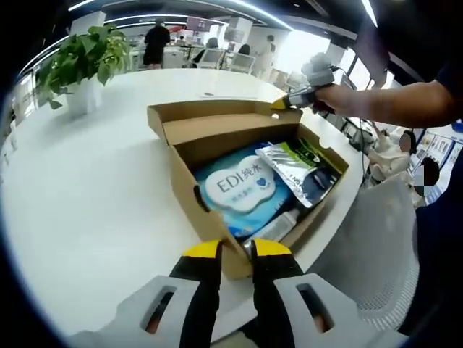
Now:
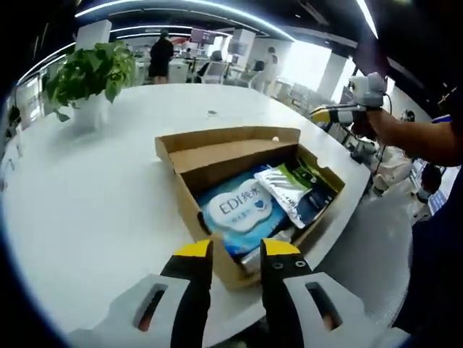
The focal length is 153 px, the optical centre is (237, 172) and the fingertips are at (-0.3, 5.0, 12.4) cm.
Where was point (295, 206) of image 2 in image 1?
[300, 184]
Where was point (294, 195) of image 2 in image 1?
[298, 173]
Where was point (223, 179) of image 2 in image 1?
[221, 154]
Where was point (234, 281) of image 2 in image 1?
[237, 268]
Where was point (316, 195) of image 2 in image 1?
[321, 174]
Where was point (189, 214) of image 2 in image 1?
[184, 191]
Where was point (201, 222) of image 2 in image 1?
[198, 199]
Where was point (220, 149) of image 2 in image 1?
[218, 122]
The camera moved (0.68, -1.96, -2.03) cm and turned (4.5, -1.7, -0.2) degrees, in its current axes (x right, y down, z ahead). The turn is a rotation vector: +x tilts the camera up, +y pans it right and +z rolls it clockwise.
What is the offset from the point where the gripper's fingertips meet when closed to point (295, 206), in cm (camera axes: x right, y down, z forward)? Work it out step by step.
In image 1: (300, 184)
Lens distortion: too large to triangulate
Depth ≈ 22.8 cm
Right of the camera ≈ 9.4 cm
Down from the camera ≈ 5.4 cm
From the fingertips = (right, down, depth) - fingertips = (9.4, 5.4, 22.8) - (-0.3, 5.0, 12.4) = (9.7, 0.4, 10.4) cm
Would the fingertips close on that exact spot? no
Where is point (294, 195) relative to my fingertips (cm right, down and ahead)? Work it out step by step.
In image 1: (298, 173)
Lens distortion: small
Corrected for the turn = (298, 173) rotated by (-4.5, 1.7, 0.2) degrees = (304, 185)
Disparity in x = 304 - 294 = 10 px
Pixels from centre = 304 - 237 = 67 px
Depth = (focal length · move right - pixels from centre · move ahead) / disparity = (153 · 0.68 - 67 · (-2.03)) / 10 = (104.04 - (-136.01)) / 10 = 240.05 / 10 = 24.0 cm
Right of the camera ≈ 9.4 cm
Down from the camera ≈ 3.8 cm
From the fingertips = (right, down, depth) - fingertips = (9.4, 3.8, 24.0) - (-0.3, 5.0, 12.4) = (9.7, -1.2, 11.6) cm
Would the fingertips close on that exact spot? no
